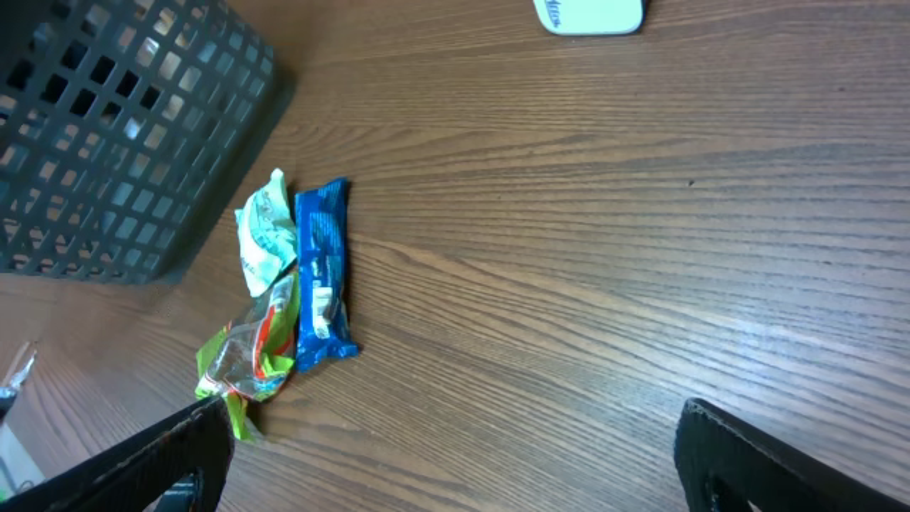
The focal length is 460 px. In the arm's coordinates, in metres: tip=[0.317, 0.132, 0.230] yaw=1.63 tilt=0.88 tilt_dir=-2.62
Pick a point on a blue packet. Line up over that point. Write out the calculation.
Blue packet: pixel (323, 342)
Spot straight below the gripper: (631, 417)
Gap right in the image ≈ -0.247 m
Gap up in the image ≈ 0.061 m
Image right, in the arm's axes = (cos(yaw), sin(yaw)) = (cos(1.63), sin(1.63)) = (-0.059, 0.998)
Image up, in the arm's axes = (-sin(yaw), cos(yaw)) = (-0.998, -0.059)
Move = gap right × image right + gap up × image up = -0.247 × (-0.059, 0.998) + 0.061 × (-0.998, -0.059) = (-0.046, -0.250) m
New position = tip + move = (0.317, 0.132) + (-0.046, -0.250) = (0.271, -0.118) m
Length of the move = √((-0.046)² + (-0.250)²) = 0.254 m
Lined up before the move (within 0.02 m)? 0.254 ≥ 0.02, so no
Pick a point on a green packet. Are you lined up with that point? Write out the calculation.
Green packet: pixel (245, 360)
Spot straight below the gripper: (631, 417)
Gap right in the image ≈ -0.320 m
Gap up in the image ≈ 0.045 m
Image right, in the arm's axes = (cos(yaw), sin(yaw)) = (cos(1.63), sin(1.63)) = (-0.059, 0.998)
Image up, in the arm's axes = (-sin(yaw), cos(yaw)) = (-0.998, -0.059)
Move = gap right × image right + gap up × image up = -0.320 × (-0.059, 0.998) + 0.045 × (-0.998, -0.059) = (-0.026, -0.322) m
New position = tip + move = (0.317, 0.132) + (-0.026, -0.322) = (0.291, -0.190) m
Length of the move = √((-0.026)² + (-0.322)²) = 0.323 m
Lined up (within 0.02 m)? 0.323 ≥ 0.02, so no
